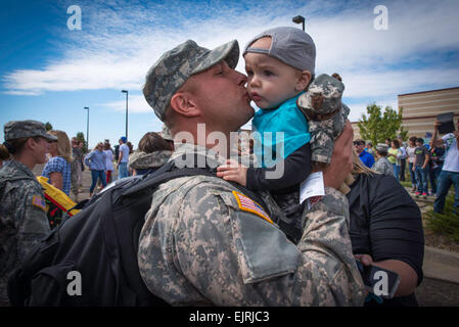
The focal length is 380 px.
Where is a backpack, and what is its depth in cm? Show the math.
Pixel: (96, 250)
Opposite edges: (18, 306), (209, 169)
Size in the image = √((209 − 18)² + (306 − 169)²) = 235 px
Physical size ≈ 53.3 cm
Depth = focal length × physical size / size in the image = 380 × 53.3 / 235 = 86.2 cm
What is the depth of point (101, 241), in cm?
86.5
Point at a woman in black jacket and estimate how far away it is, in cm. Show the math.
Pixel: (385, 229)
Opposite edges: (355, 153), (412, 305)
Size in the image = √((412 − 355)² + (305 − 153)²) = 162 px
Physical size ≈ 49.2 cm
Depth = focal length × physical size / size in the image = 380 × 49.2 / 162 = 115.4 cm
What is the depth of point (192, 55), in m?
1.185
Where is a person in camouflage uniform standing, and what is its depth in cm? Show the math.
Pixel: (228, 220)
Opposite edges: (161, 58), (287, 304)
Size in the image = √((287 − 161)² + (304 − 58)²) = 276 px
Physical size ≈ 60.4 cm
Depth = focal length × physical size / size in the image = 380 × 60.4 / 276 = 83.2 cm
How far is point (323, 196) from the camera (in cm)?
99.1
